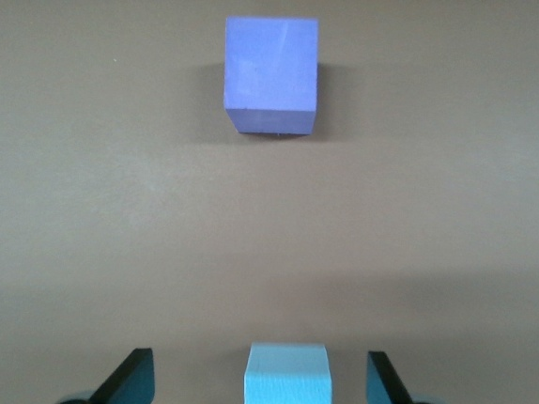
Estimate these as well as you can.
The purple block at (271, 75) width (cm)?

Somewhere near 6.0 cm.

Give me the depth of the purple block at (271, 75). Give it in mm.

The depth is 235 mm.

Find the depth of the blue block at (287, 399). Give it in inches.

Close to 8.4 in.

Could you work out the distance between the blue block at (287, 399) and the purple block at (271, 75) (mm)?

202 mm or so.

